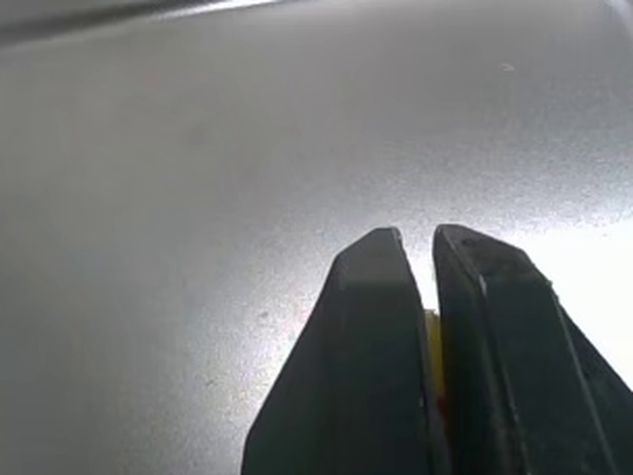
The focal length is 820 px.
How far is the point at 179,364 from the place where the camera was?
0.11m

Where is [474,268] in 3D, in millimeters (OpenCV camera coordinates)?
(16, 3, 83)

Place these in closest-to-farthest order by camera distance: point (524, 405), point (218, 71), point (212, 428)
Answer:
point (524, 405) < point (212, 428) < point (218, 71)

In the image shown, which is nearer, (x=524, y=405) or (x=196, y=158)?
(x=524, y=405)

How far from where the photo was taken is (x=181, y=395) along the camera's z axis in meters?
0.11

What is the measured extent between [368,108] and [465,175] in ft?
0.06

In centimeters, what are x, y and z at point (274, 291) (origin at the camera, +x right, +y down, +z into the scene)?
(-0.6, 0.7, 11.6)

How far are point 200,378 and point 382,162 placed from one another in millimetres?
40

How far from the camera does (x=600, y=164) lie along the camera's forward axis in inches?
4.47

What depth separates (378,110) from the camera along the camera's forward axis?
0.406 feet

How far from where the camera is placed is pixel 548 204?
4.43 inches

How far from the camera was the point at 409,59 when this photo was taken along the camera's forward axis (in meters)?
0.13

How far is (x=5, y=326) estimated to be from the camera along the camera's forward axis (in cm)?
12.2

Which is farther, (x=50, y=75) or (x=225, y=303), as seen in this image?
(x=50, y=75)

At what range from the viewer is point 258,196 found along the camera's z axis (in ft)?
0.40

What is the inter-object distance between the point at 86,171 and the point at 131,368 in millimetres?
34

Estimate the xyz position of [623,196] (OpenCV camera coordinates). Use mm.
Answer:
(42, -6, 111)

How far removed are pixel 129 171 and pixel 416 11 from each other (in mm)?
52

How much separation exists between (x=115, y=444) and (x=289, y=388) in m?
0.05

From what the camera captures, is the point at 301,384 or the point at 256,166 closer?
the point at 301,384

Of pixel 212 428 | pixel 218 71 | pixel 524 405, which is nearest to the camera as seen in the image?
pixel 524 405

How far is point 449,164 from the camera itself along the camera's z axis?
118mm
